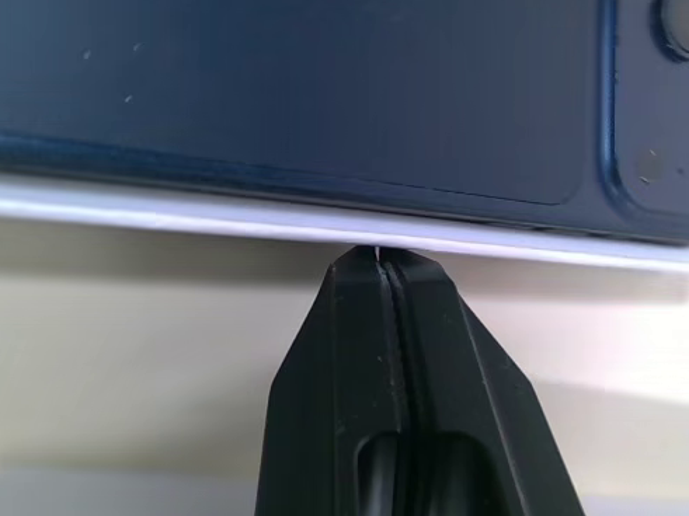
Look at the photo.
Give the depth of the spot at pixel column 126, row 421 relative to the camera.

9.8 cm

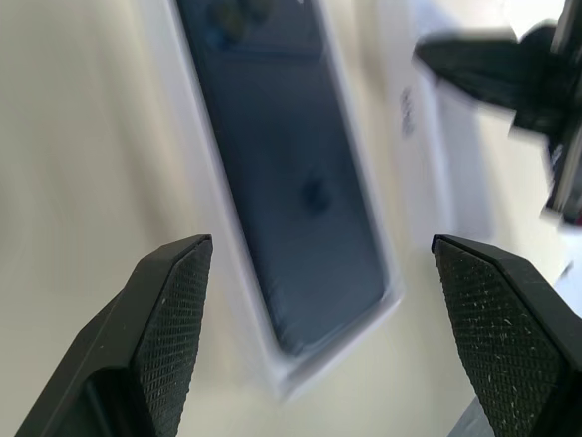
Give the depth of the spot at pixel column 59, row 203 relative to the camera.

12.0 cm

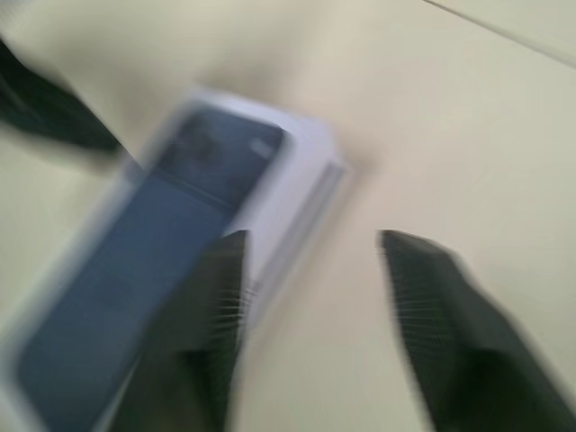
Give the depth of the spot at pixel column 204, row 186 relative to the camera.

16.8 cm

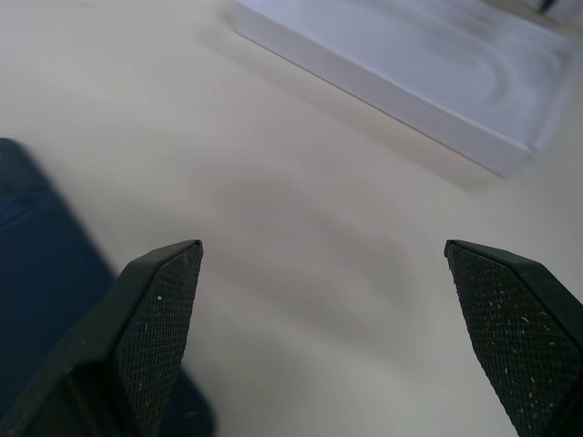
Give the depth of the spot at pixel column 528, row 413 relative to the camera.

6.6 cm

